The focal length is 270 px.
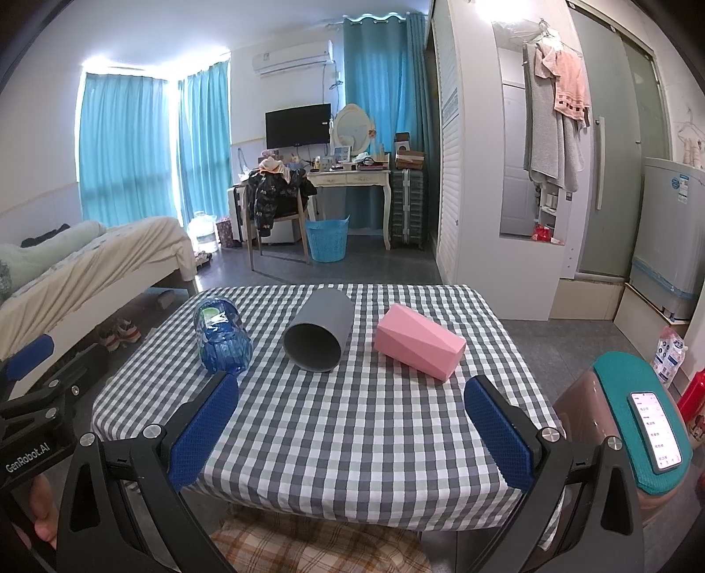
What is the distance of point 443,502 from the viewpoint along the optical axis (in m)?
0.17

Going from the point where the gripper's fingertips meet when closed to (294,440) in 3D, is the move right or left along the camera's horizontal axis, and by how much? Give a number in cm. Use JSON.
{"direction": "left", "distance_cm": 5.6}

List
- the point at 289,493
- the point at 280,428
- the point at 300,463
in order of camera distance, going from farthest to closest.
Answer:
the point at 280,428
the point at 300,463
the point at 289,493

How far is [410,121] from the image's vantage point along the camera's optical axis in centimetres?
223.1

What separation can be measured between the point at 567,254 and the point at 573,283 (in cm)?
18.7

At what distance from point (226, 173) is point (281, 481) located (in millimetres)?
3578

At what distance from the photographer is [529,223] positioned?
1085 mm

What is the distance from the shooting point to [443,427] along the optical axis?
23.7cm

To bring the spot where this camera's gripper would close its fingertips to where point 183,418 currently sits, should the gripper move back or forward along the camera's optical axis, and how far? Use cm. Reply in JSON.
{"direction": "back", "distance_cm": 6.0}

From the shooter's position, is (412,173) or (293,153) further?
(293,153)

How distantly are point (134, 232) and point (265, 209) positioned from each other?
89.7 centimetres

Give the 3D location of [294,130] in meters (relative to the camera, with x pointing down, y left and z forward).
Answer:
(-1.746, 0.611, 2.424)

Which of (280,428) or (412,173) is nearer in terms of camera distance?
(280,428)

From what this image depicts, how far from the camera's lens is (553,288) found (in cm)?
117.2

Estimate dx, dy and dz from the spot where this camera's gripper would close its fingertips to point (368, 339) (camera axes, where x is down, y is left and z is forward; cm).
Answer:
(2.3, -2.2, 24.8)

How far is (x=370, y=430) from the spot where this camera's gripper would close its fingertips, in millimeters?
147

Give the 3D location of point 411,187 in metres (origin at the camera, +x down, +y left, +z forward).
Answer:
(-0.930, -0.506, 2.150)

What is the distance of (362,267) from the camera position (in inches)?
81.40

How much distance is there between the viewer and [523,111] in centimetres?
83.5

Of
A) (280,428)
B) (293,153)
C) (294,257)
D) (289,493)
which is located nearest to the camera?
(289,493)

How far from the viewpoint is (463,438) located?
222 millimetres

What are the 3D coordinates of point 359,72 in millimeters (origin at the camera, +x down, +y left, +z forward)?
(-2277, -75, 2074)

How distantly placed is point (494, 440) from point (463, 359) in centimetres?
27.1

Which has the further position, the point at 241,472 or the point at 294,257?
the point at 294,257

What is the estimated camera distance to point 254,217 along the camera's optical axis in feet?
5.73

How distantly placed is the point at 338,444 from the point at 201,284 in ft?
6.77

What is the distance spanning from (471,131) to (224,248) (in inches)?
105.79
